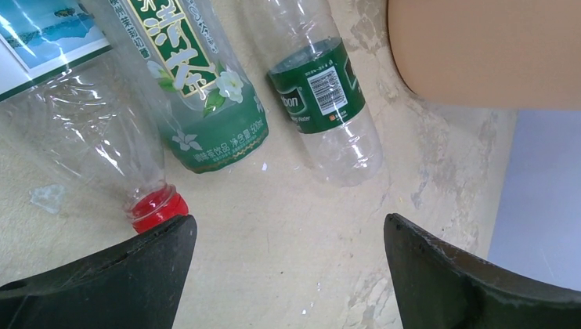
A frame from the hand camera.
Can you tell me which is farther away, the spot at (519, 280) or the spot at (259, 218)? The spot at (259, 218).
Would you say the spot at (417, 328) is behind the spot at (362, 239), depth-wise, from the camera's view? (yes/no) No.
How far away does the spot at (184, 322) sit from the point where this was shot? Approx. 26.4 centimetres.
